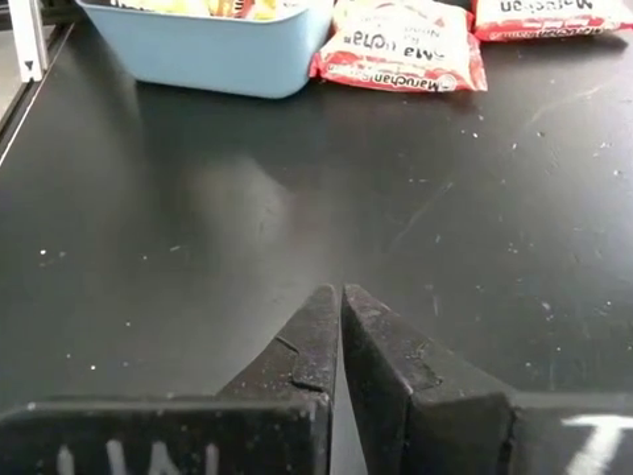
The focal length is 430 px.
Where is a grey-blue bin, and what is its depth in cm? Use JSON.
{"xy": [209, 44], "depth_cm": 32.1}
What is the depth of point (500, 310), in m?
0.241
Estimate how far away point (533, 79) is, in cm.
35.8
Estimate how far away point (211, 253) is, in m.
0.279
